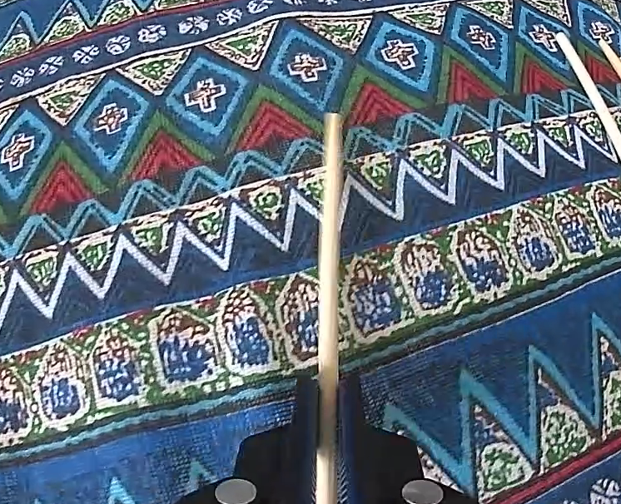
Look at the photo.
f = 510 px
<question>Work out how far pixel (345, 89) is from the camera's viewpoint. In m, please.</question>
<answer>~0.176 metres.</answer>
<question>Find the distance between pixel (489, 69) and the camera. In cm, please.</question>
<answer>~18.4 centimetres.</answer>
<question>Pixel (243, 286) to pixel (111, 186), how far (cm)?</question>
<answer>~5.7 centimetres.</answer>
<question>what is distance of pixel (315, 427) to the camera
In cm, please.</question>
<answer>~10.0 centimetres.</answer>
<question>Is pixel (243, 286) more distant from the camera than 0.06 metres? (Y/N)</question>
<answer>Y.</answer>
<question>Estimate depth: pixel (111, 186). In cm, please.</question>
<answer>~15.6 centimetres.</answer>
